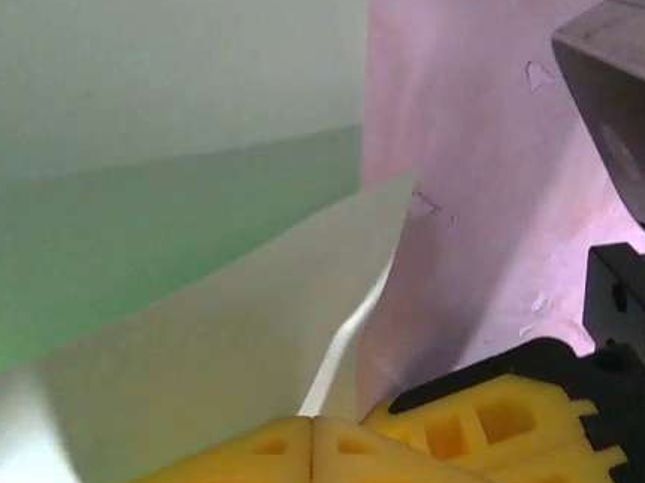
Aligning the fingers with the paper at (63, 94), as seen in the wrist camera, takes a vertical move of 5.7 centimetres up.
To bring the tool in line with the paper at (63, 94), nudge it left.
